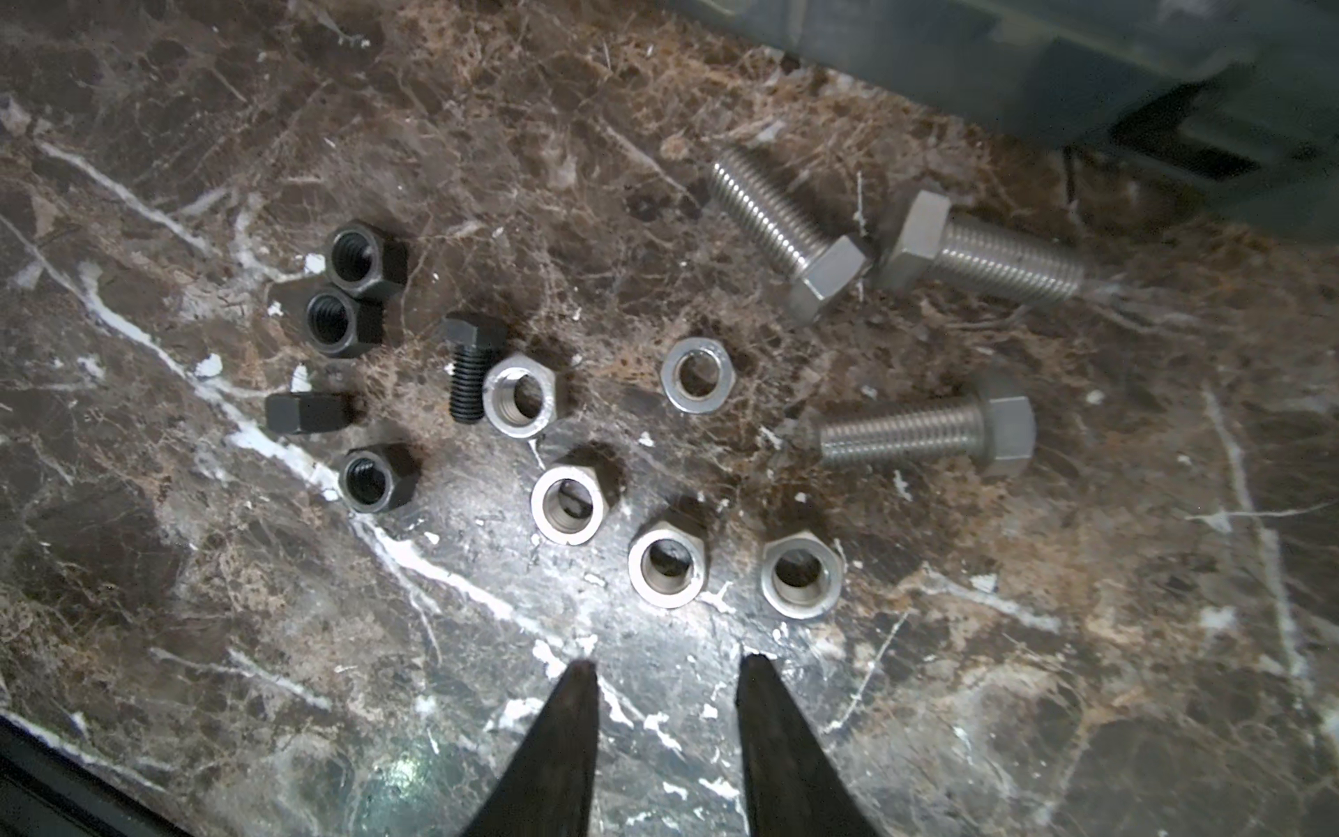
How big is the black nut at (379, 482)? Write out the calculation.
Physical span ≈ 2.1 cm
Edges: (371, 446), (386, 510)
Apparent span = sqrt((386 - 371)^2 + (510 - 446)^2) = 66 px
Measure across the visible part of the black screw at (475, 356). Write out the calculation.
Physical span ≈ 3.3 cm
Edges: (475, 313), (475, 422)
Apparent span = 422 - 313 = 109 px
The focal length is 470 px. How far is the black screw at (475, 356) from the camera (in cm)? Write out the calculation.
Distance = focal length * physical span / apparent span = 470 * 3.3 / 109 = 14.2 cm
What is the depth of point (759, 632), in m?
0.153
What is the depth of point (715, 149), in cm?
14.3
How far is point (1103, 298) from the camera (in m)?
0.131
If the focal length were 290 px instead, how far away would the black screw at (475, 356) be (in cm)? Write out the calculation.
Distance = focal length * physical span / apparent span = 290 * 3.3 / 109 = 8.8 cm
